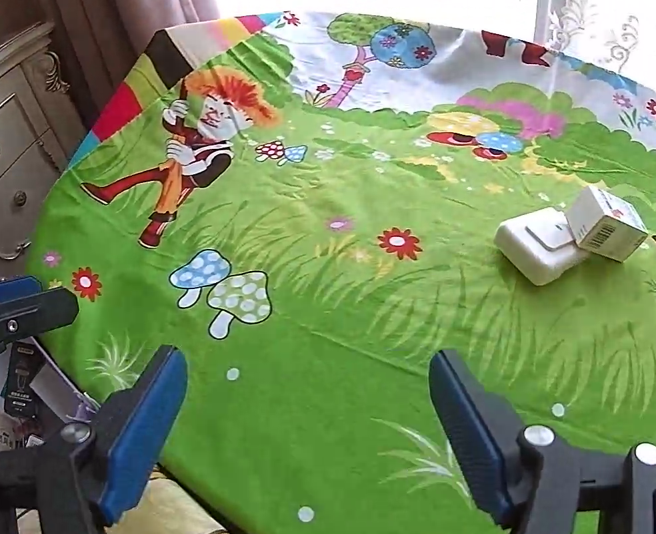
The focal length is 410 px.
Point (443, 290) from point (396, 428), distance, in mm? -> Around 116 mm.
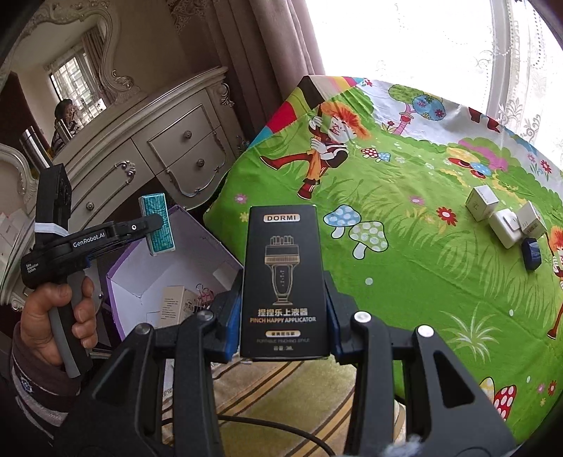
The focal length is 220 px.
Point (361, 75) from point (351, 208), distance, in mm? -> Around 543 mm.
